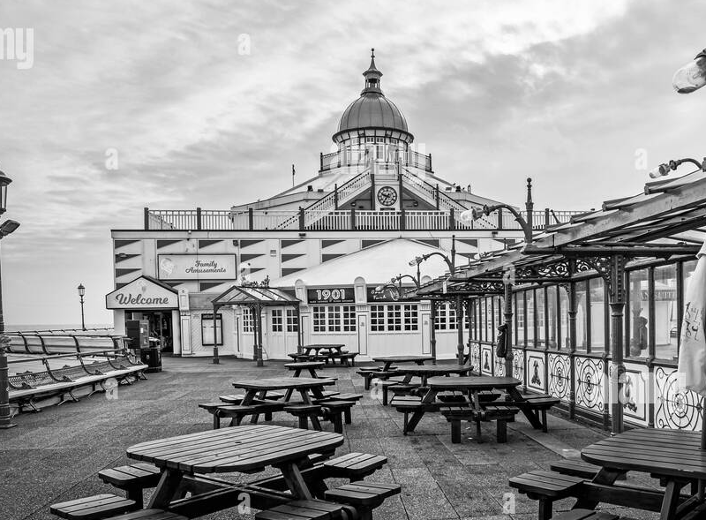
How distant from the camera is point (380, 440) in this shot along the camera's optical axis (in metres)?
9.61

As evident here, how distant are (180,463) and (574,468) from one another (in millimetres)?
2848

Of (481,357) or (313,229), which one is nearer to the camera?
(481,357)

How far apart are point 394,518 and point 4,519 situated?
3442 mm

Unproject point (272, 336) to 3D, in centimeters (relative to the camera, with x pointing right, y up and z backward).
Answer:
(-332, -313, -2825)

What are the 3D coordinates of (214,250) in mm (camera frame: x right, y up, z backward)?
(-7337, 573, -35829)

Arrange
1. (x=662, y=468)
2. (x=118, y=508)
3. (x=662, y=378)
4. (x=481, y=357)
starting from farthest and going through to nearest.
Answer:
(x=481, y=357)
(x=662, y=378)
(x=118, y=508)
(x=662, y=468)

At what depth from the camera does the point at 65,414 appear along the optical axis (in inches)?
518

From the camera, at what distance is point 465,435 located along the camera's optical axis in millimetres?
9818

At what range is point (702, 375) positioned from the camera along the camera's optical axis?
4.60 m

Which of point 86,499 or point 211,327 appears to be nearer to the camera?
point 86,499

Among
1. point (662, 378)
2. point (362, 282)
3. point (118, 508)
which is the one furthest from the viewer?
point (362, 282)

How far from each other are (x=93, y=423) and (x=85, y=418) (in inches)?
26.1

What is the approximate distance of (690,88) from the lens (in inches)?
129

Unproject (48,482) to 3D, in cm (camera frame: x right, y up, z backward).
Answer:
(-328, -239, -762)

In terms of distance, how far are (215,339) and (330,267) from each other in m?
5.68

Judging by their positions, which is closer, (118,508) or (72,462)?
(118,508)

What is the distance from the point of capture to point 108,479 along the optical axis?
5.49 metres

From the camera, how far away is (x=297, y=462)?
524 cm

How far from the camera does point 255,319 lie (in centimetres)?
2785

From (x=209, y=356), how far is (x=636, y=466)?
30.9m

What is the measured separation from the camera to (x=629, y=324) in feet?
31.9

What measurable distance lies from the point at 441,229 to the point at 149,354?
1822cm
